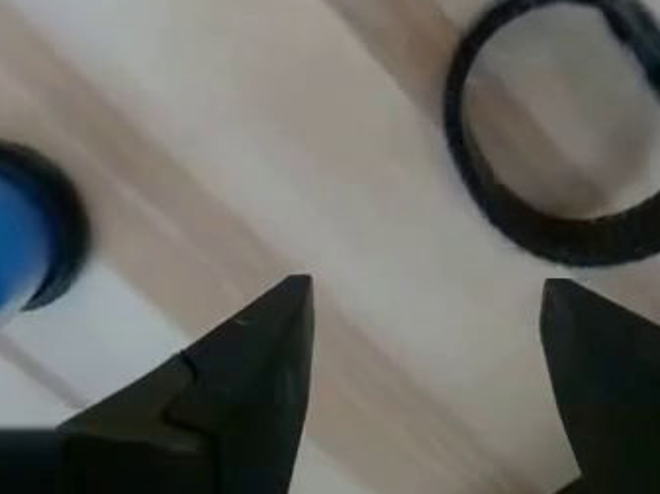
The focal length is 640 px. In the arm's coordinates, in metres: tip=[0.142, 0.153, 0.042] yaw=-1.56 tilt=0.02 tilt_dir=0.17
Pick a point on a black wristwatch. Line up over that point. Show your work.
Black wristwatch: at (613, 240)
Spot straight below the gripper: (412, 191)
Gap right in the image ≈ 0.047 m
Gap up in the image ≈ -0.008 m
Image right, in the arm's axes = (cos(yaw), sin(yaw)) = (cos(-1.56), sin(-1.56)) = (0.011, -1.000)
Image up, in the arm's axes = (-sin(yaw), cos(yaw)) = (1.000, 0.011)
Move = gap right × image right + gap up × image up = 0.047 × (0.011, -1.000) + (-0.008) × (1.000, 0.011) = (-0.007, -0.047) m
Target = tip + move = (0.142, 0.153) + (-0.007, -0.047) = (0.135, 0.106) m
Length of the move = √((-0.007)² + (-0.047)²) = 0.048 m
Lined up already (within 0.02 m)? 0.048 ≥ 0.02, so no
